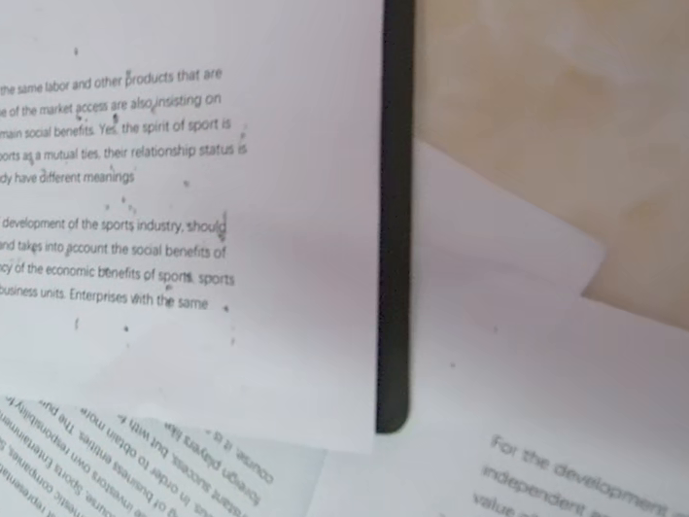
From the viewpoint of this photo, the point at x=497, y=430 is 16.9 centimeters away.
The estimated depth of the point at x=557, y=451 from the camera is 16.9 centimeters.
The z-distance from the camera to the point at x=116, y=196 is 17.5 centimeters.
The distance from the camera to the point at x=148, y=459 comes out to 17.9 centimeters.
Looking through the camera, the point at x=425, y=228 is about 17.0 centimeters away.
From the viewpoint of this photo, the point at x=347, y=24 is 16.8 centimeters away.
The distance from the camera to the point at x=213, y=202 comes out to 17.2 centimeters.
